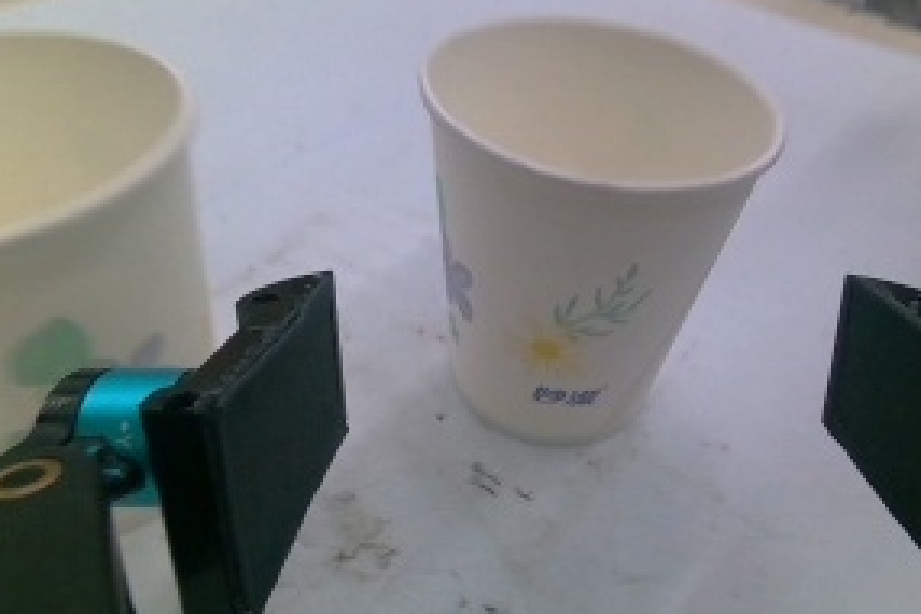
the flower-print cup at pixel x=605, y=137 depth value ... 17 cm
the flower-print cup at pixel x=605, y=137 size along longest axis ... 9 cm
width of the flower-print cup at pixel x=605, y=137 in scene ... 6 cm
